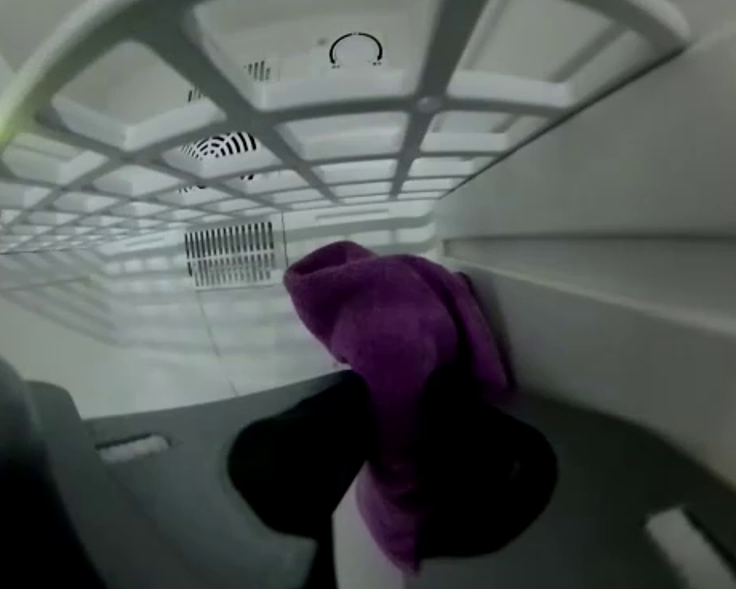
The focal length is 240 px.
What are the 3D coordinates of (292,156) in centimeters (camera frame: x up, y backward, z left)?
(3.7, -5.9, 2.2)

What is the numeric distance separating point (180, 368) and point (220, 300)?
0.297ft

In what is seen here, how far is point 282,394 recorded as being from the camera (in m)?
0.084

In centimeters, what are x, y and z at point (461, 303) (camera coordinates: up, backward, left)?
(-0.4, -9.6, -3.8)

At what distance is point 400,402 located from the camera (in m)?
0.093

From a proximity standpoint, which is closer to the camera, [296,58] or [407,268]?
[407,268]

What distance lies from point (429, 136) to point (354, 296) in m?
0.064

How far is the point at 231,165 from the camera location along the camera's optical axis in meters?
0.064

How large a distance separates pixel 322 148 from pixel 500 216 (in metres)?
0.067

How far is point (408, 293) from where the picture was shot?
94 mm

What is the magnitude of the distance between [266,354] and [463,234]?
7.05 inches

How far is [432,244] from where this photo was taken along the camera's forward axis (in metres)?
0.176

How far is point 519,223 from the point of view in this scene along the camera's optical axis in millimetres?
68

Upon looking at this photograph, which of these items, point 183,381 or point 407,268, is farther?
point 183,381

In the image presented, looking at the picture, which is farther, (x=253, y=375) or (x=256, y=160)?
(x=253, y=375)

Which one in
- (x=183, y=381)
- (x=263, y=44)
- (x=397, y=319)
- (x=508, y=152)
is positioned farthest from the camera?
(x=183, y=381)

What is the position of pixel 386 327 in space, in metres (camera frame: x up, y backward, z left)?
(-0.012, -0.091, -0.007)

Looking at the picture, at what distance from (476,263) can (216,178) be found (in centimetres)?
11.7

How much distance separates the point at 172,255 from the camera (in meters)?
0.190

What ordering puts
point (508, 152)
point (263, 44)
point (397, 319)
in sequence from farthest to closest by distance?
point (263, 44), point (397, 319), point (508, 152)

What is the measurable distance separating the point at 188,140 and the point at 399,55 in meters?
0.203

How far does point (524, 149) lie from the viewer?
5.4 centimetres

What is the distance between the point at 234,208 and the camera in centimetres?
12.1
